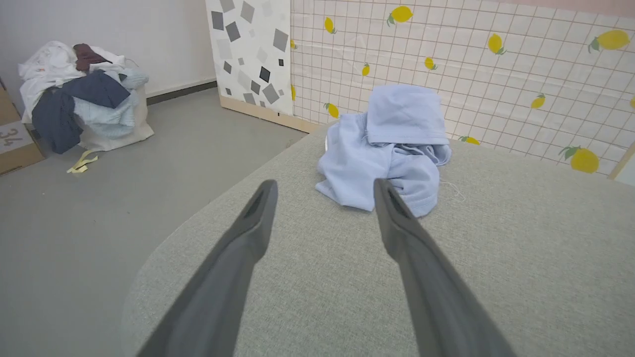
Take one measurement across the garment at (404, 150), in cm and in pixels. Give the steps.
Real span ≈ 19.2 cm
Edges: (327, 133), (448, 161)
Span in the image = √((448 - 327)² + (161 - 133)²) = 124 px
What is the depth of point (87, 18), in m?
1.114
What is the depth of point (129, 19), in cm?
128.0
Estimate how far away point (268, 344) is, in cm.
18.0
